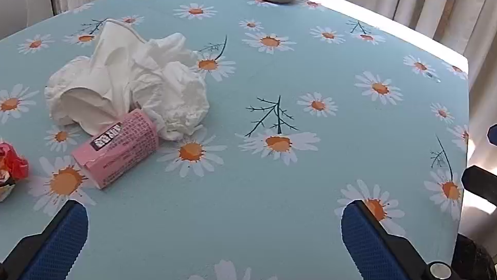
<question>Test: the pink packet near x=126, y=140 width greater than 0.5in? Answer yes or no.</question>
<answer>Yes</answer>
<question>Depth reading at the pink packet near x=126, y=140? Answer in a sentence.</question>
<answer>It's roughly 8.8in from the lens.</answer>
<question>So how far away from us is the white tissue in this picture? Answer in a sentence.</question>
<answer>The camera is 9.7in from the white tissue.</answer>
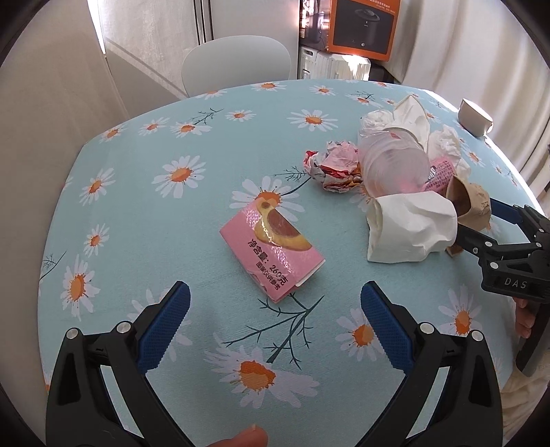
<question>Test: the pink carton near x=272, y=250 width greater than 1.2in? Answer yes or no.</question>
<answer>Yes</answer>
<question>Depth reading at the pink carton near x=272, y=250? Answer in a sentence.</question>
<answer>It's roughly 5.1in from the lens.</answer>
